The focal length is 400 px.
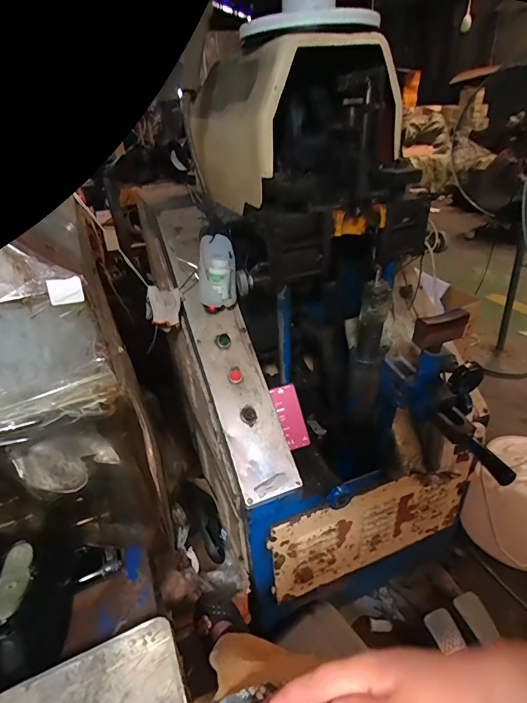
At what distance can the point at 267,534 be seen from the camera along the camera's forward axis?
85.2 centimetres

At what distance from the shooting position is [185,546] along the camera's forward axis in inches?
40.30

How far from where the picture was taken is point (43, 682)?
18.16 inches

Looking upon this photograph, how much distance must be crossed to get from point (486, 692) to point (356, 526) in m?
0.73

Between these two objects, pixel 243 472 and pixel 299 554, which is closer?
pixel 243 472

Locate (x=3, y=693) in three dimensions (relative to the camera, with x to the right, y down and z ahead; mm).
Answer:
(-294, 388, 453)

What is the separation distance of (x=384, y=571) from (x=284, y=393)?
772 mm

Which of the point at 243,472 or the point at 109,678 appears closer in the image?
the point at 109,678

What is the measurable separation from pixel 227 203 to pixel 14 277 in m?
0.66

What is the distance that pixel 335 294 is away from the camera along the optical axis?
1210 millimetres

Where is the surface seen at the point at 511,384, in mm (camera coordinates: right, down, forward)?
(1308, 173, 2106)

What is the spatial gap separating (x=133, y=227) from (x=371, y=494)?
4.605 ft

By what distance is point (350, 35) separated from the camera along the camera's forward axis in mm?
690

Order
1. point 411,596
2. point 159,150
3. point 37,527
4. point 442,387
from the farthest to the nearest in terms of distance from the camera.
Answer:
1. point 159,150
2. point 411,596
3. point 442,387
4. point 37,527

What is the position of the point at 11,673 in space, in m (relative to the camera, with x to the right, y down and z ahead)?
(-0.299, 0.382, 0.474)

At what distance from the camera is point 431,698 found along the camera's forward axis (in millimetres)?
254

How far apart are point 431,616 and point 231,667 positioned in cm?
93.6

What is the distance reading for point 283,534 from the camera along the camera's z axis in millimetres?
869

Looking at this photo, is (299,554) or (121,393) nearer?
(121,393)

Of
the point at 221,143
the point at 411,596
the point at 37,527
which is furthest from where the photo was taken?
the point at 411,596

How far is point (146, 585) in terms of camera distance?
62.0cm

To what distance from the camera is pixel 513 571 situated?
4.193 feet

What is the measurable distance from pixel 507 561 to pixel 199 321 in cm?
124.3
